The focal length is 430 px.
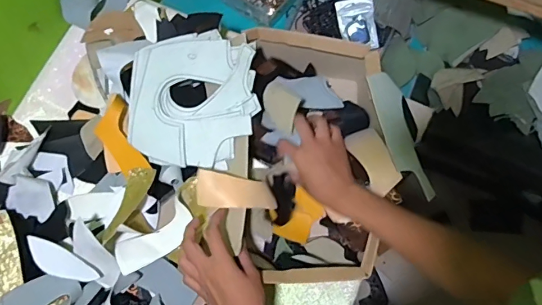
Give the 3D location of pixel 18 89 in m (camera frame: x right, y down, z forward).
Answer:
(-0.406, -0.102, 0.687)

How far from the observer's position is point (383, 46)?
833 mm

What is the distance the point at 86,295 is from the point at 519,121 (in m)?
0.821

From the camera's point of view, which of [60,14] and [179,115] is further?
[60,14]

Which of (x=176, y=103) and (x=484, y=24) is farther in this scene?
(x=484, y=24)

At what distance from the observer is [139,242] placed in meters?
0.586

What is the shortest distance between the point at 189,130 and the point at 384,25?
0.459 metres

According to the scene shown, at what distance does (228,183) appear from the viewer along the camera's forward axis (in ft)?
1.797

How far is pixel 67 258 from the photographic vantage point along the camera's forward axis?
0.577m

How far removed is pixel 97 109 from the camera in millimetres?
708

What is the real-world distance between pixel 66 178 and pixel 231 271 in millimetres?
330

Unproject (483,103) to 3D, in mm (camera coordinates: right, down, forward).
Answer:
(425, -98, 852)

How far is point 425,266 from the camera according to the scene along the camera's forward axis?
0.454m

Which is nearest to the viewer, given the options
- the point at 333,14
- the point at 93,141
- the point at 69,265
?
the point at 69,265

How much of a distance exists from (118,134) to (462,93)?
25.49 inches

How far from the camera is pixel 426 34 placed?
2.880 feet

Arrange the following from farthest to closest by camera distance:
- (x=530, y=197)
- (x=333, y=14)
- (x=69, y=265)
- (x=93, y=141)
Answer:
(x=530, y=197) > (x=333, y=14) > (x=93, y=141) > (x=69, y=265)

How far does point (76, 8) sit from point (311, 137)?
1.499 ft

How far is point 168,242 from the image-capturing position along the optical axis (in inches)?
23.16

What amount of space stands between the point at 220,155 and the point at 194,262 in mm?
150

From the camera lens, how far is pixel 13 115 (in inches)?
26.95

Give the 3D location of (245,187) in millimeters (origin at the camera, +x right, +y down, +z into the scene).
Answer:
(-32, 45, 552)

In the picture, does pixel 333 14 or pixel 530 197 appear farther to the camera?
pixel 530 197
